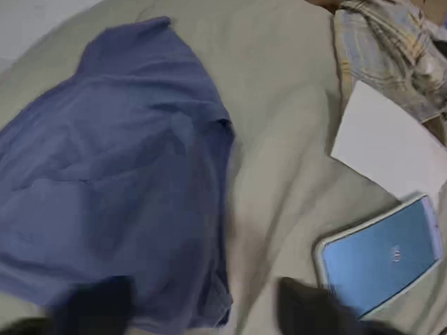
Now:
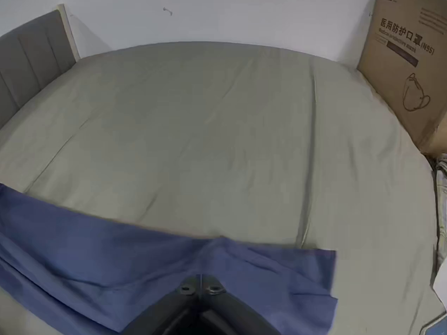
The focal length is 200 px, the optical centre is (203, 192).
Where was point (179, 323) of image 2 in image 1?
on the gripper
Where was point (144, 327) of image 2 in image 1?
on the gripper
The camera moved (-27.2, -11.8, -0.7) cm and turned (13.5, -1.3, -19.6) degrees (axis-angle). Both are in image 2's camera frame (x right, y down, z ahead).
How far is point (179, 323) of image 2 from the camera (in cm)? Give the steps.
Match in image 1: it moves with the camera, so can't triangulate
Depth ~ 6.9 cm
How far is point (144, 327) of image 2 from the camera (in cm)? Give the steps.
Match in image 1: it moves with the camera, so can't triangulate
Depth ~ 6.1 cm
